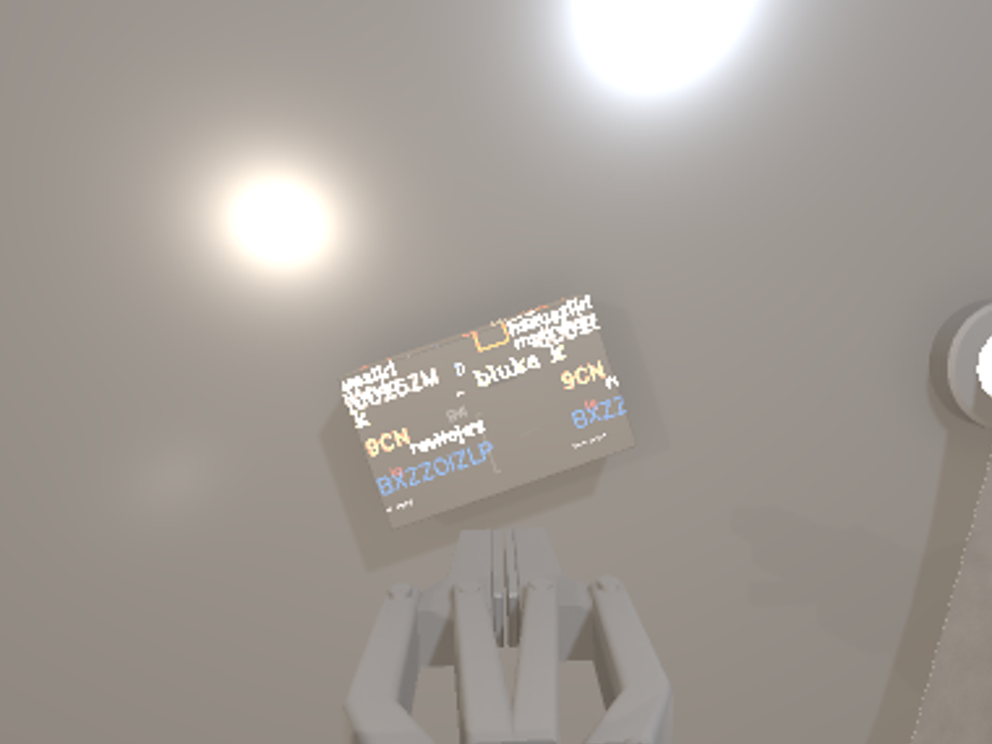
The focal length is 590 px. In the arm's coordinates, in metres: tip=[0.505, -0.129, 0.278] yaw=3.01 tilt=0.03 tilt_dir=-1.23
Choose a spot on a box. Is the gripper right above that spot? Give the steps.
Box: at (489, 411)
Going straight down, the gripper lands at: (501, 416)
Gap right in the image ≈ -0.007 m
Gap up in the image ≈ 0.004 m
Image right, in the arm's axes = (cos(yaw), sin(yaw)) = (cos(3.01), sin(3.01)) = (-0.991, 0.131)
Image up, in the arm's axes = (-sin(yaw), cos(yaw)) = (-0.131, -0.991)
Move = gap right × image right + gap up × image up = -0.007 × (-0.991, 0.131) + 0.004 × (-0.131, -0.991) = (0.006, -0.005) m
New position = tip + move = (0.505, -0.129) + (0.006, -0.005) = (0.511, -0.134) m
Distance to move = √(0.006² + (-0.005)²) = 0.008 m
Lined up (within 0.02 m)? 0.008 < 0.02, so yes
